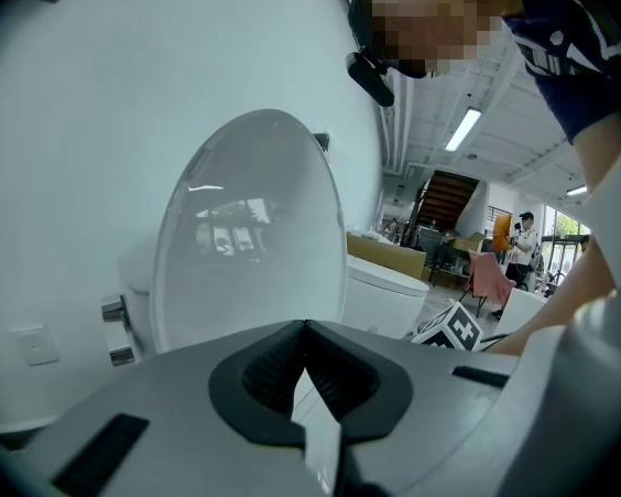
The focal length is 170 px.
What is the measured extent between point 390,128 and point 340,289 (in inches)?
132.19

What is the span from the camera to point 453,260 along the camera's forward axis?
3166 mm

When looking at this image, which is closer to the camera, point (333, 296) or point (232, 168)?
point (232, 168)

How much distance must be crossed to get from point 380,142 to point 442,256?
2.817m

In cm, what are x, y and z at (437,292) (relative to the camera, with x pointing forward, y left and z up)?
(272.8, -243.4, -86.4)

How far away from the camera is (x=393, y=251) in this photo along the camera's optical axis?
1.407 metres

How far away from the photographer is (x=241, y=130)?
131 mm

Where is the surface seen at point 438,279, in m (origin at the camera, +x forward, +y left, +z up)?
(3.284, -2.938, -0.733)

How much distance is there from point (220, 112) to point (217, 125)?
0.041m

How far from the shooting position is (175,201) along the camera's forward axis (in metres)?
0.090

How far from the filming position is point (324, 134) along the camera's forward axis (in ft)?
2.394

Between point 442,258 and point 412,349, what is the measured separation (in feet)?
14.301

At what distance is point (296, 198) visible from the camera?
25.2 cm

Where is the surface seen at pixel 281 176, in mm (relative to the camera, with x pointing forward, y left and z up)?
(211, 39, 97)

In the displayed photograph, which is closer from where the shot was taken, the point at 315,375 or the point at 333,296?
the point at 315,375

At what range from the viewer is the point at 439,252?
130.31 inches

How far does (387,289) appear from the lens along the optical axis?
87.0cm

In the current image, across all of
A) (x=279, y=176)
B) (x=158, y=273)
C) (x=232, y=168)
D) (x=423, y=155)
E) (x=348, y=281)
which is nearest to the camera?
(x=158, y=273)

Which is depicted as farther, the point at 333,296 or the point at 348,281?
the point at 348,281

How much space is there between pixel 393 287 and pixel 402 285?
4.8 centimetres

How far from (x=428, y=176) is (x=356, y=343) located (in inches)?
210.07

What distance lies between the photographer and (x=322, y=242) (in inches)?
12.94

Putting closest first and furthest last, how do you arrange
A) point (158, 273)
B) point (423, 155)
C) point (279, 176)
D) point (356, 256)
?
point (158, 273) → point (279, 176) → point (356, 256) → point (423, 155)
